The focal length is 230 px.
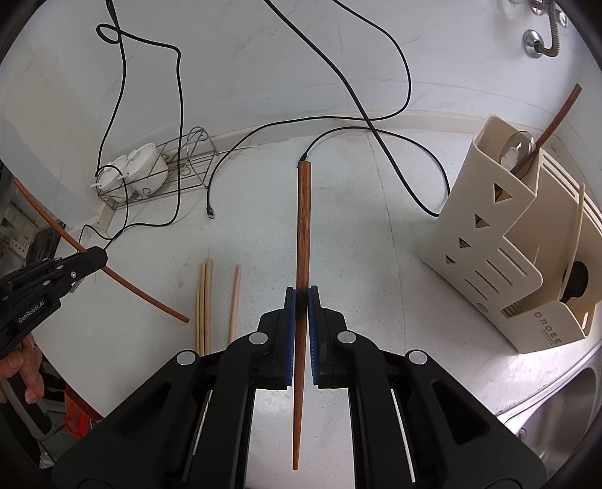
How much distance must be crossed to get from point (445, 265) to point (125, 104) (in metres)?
0.599

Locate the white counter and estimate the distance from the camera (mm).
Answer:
[358,241], 282 mm

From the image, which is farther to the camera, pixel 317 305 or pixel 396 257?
pixel 396 257

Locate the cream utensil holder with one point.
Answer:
(500,230)

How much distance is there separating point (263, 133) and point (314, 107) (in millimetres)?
107

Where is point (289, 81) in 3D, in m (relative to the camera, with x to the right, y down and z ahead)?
(-0.017, -0.255, 0.315)

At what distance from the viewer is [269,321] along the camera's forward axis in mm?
94

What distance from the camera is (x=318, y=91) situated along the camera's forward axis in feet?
1.089

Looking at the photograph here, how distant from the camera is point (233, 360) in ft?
0.216

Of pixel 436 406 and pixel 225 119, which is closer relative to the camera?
pixel 436 406

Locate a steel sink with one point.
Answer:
(561, 406)

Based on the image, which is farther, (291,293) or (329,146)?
(329,146)

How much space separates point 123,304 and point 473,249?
499 millimetres

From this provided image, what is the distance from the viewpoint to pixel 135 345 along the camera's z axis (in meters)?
0.266

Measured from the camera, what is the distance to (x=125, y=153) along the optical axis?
0.423 meters

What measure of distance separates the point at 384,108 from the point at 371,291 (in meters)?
0.317

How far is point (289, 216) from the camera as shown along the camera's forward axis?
0.322 metres

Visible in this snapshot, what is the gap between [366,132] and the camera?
38.2 cm

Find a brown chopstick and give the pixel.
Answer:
[553, 124]

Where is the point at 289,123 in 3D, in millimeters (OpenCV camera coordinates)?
(-18, -207, 382)

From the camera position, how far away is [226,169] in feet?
1.328
